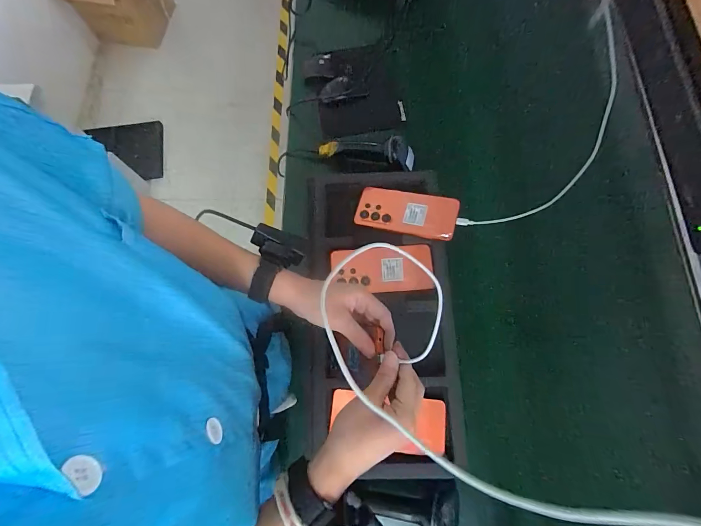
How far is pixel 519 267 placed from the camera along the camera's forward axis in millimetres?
502

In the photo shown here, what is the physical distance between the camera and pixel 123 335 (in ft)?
0.700

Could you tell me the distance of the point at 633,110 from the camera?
391 millimetres

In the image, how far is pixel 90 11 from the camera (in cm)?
138.5

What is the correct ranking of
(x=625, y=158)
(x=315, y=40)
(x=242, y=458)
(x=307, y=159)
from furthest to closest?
(x=315, y=40), (x=307, y=159), (x=625, y=158), (x=242, y=458)

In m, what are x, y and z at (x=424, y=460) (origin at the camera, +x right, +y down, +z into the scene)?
(0.104, 0.278, 0.470)

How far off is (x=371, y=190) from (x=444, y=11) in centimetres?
49.1

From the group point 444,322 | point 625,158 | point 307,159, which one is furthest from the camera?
point 307,159

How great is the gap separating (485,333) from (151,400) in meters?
0.438

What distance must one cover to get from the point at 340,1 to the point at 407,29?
190 millimetres

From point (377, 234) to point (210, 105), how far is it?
1.474 metres

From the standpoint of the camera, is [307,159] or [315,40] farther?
[315,40]

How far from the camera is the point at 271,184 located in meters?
1.476

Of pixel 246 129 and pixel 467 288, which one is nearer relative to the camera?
pixel 467 288

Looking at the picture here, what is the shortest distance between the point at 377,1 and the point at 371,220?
59.2 centimetres

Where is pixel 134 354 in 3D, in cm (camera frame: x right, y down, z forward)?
(-14.0, 5.9, 21.6)

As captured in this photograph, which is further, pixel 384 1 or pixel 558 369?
pixel 384 1

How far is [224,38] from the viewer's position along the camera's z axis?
1.721 m

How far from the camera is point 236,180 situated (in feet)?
4.845

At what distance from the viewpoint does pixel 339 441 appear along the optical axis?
0.320 metres

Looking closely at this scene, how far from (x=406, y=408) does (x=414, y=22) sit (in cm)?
82.5

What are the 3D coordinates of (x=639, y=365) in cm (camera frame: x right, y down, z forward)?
(33.5, 11.9, 38.8)

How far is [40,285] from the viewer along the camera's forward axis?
17.8 cm
